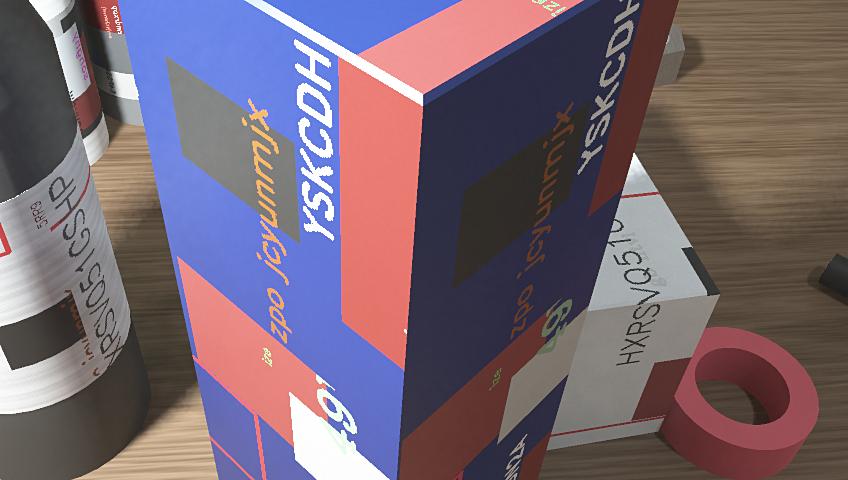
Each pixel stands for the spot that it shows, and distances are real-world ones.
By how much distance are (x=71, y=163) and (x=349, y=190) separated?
0.126 m

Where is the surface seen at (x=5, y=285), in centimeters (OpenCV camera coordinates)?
(-10.4, 1.1, 21.3)

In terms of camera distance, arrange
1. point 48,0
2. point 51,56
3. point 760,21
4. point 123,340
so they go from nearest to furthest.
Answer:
point 51,56 < point 123,340 < point 48,0 < point 760,21

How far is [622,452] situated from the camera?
294 millimetres

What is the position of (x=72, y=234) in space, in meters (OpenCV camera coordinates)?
(-0.091, -0.001, 0.222)

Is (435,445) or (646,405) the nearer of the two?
(435,445)

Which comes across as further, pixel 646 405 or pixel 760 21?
pixel 760 21

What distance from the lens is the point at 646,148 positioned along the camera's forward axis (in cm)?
41.6

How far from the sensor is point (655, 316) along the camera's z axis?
0.250m

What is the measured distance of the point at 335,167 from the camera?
0.381 ft

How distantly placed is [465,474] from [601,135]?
0.272 ft

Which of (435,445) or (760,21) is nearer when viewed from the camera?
(435,445)

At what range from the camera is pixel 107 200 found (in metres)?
0.368

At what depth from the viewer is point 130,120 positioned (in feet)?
1.325

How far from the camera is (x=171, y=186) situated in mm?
158

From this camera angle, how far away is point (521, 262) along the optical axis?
145 millimetres

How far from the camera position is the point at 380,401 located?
0.143 metres

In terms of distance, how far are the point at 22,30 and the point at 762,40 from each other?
0.420 meters

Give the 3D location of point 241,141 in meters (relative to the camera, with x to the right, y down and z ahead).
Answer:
(-0.028, -0.015, 0.131)

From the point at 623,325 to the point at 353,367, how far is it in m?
0.127

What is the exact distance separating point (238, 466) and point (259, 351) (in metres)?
0.063

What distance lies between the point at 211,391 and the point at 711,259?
0.237m

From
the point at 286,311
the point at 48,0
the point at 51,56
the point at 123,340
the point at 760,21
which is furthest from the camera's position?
the point at 760,21
